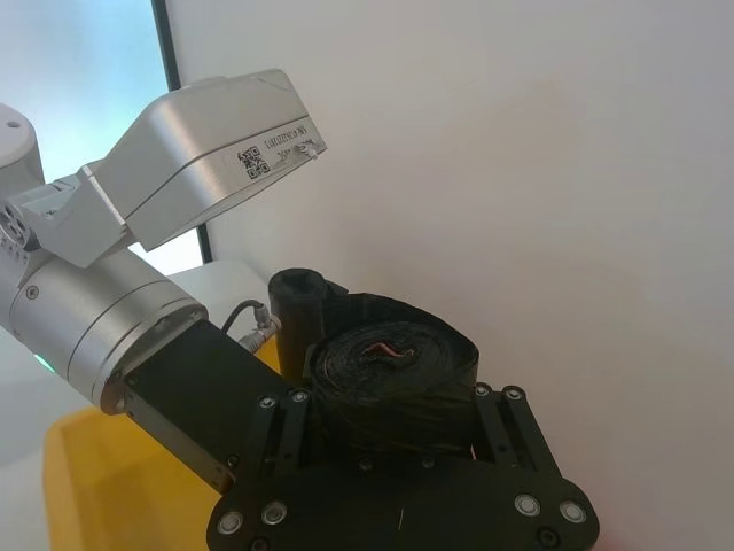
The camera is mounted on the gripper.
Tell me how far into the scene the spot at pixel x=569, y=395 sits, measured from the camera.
Estimated at 26.2 centimeters.
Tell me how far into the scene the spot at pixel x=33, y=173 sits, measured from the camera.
Estimated at 19.2 centimeters.
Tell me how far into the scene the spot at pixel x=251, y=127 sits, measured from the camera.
Estimated at 9.9 centimeters.
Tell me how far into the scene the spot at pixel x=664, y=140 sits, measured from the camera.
Estimated at 18.4 centimeters.
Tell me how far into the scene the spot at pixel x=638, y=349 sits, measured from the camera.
Estimated at 21.9 centimeters.
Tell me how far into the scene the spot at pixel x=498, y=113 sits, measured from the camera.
Estimated at 24.6 centimeters.
